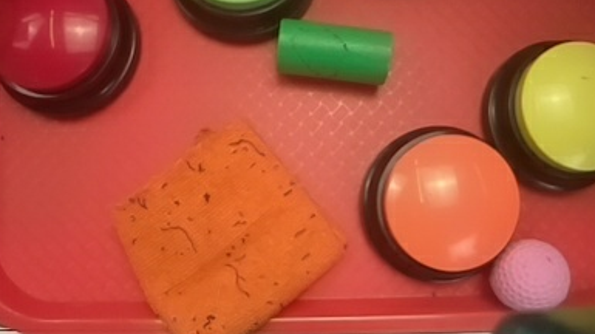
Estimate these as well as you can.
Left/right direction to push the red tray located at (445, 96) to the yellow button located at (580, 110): right.
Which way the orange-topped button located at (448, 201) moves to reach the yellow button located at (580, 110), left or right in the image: right.
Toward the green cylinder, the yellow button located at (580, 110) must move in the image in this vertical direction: up.
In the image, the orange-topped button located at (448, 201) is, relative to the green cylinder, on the right.
